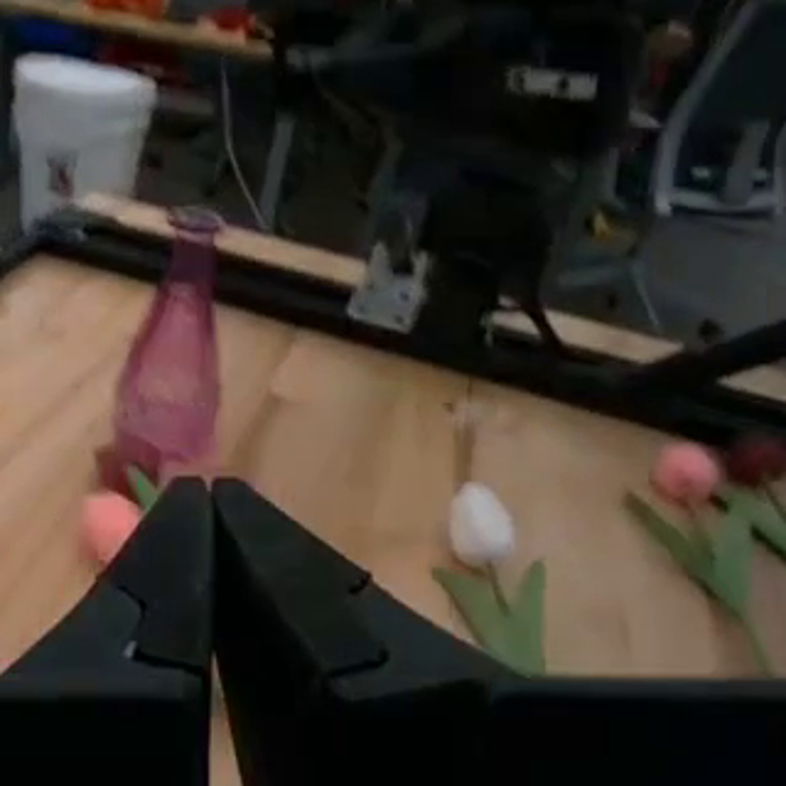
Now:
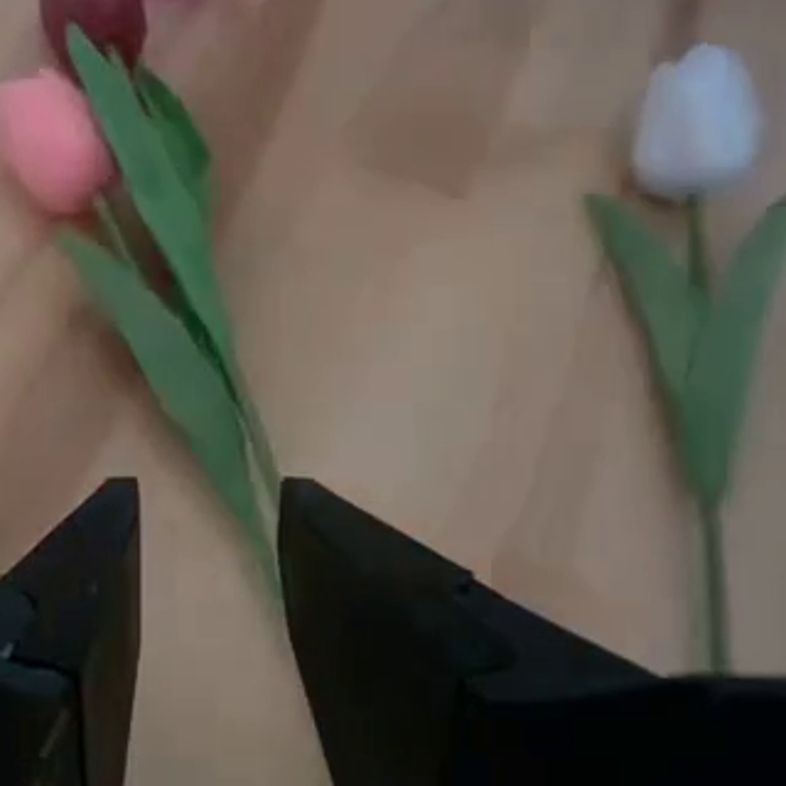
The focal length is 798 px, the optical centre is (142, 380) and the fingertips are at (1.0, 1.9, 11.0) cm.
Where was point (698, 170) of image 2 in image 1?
[487, 548]
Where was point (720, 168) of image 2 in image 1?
[498, 547]
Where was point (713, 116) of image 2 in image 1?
[486, 519]
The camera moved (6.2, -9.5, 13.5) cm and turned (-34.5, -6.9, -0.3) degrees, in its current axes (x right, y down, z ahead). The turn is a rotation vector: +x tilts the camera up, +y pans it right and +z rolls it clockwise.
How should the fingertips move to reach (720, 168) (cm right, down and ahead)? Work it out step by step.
Match in image 1: (498, 547)
Lens distortion: small
Corrected for the turn = (498, 547) rotated by (34.5, 6.9, 0.3) degrees = (650, 43)
Parallax in y = 43 - 168 = -125 px
Pixels from centre = 43 - 380 = -337 px
Depth = (focal length × move down - pixels from centre × move ahead) / parallax = (798 × (-9.5) - (-337) × 13.5) / (-125) = (-7581 - (-4549.5)) / (-125) = -3031.5 / (-125) = 24.3 cm
Right of the camera ≈ 17.9 cm
Down from the camera ≈ -6.5 cm
Offset = (right, down, depth) - fingertips = (17.9, -6.5, 24.3) - (1.0, 1.9, 11.0) = (16.9, -8.4, 13.3) cm
If I closed now, would that point be between the fingertips? no
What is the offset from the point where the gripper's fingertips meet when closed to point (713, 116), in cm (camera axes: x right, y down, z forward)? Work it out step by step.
Match in image 1: (486, 519)
Lens distortion: small
Corrected for the turn = (486, 519) rotated by (34.5, 6.9, 0.3) degrees = (646, 9)
Parallax in y = 9 - 116 = -107 px
Pixels from centre = 9 - 380 = -371 px
Depth = (focal length × move down - pixels from centre × move ahead) / parallax = (798 × (-9.5) - (-371) × 13.5) / (-107) = (-7581 - (-5008.5)) / (-107) = -2572.5 / (-107) = 24.0 cm
Right of the camera ≈ 17.4 cm
Down from the camera ≈ -8.1 cm
Offset = (right, down, depth) - fingertips = (17.4, -8.1, 24.0) - (1.0, 1.9, 11.0) = (16.4, -10.0, 13.0) cm
If I closed now, would that point be between the fingertips? no
